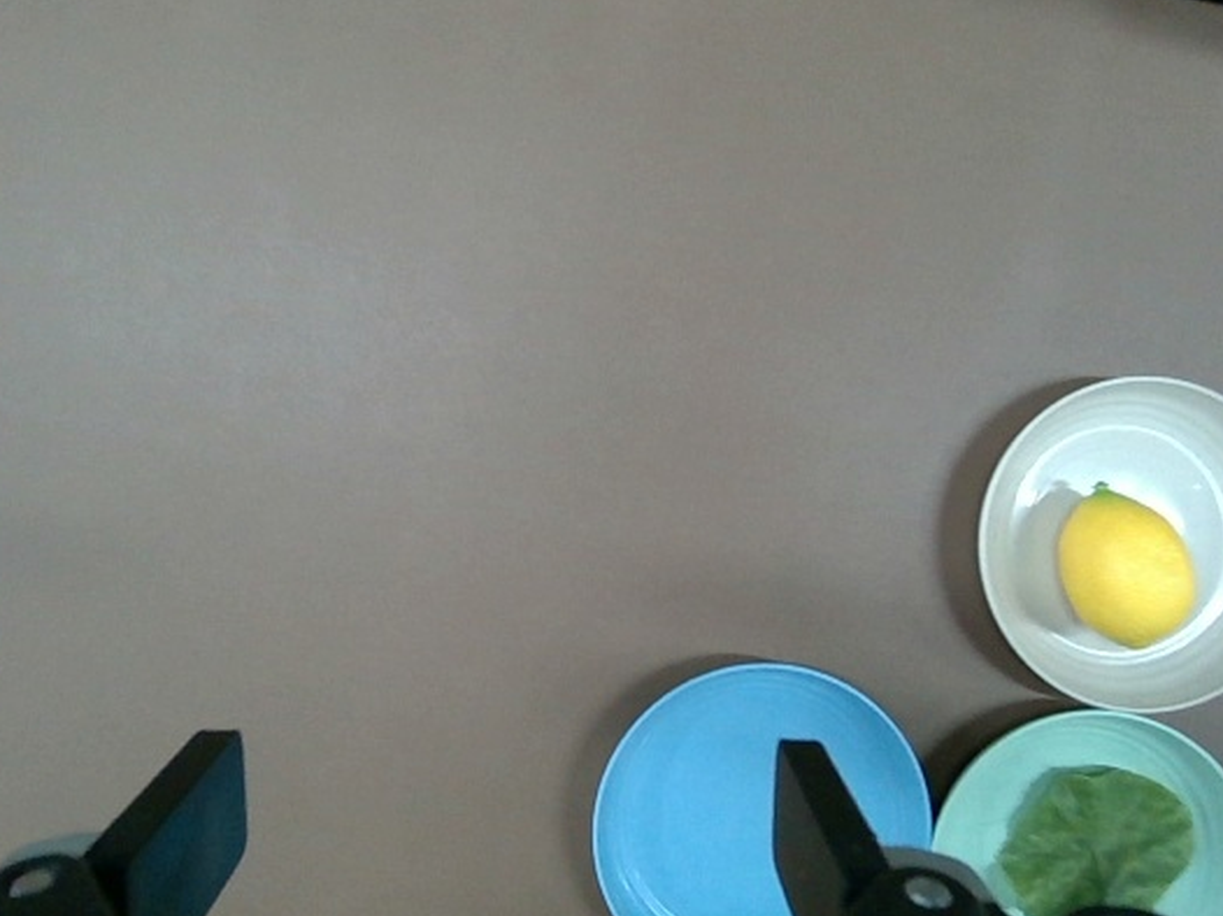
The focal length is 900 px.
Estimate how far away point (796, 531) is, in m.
0.547
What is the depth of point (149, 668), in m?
0.538
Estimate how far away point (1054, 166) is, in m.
0.551
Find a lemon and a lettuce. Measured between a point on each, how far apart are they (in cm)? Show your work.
Lemon: at (1126, 561), depth ≈ 49.6 cm
Lettuce: at (1100, 833), depth ≈ 53.6 cm
Offset across the image ≈ 16.9 cm
Depth offset = 53.6 - 49.6 = 4.0 cm
Distance = sqrt(offset across the image^2 + depth offset^2) = sqrt(16.9^2 + 4.0^2) = 17.4 cm
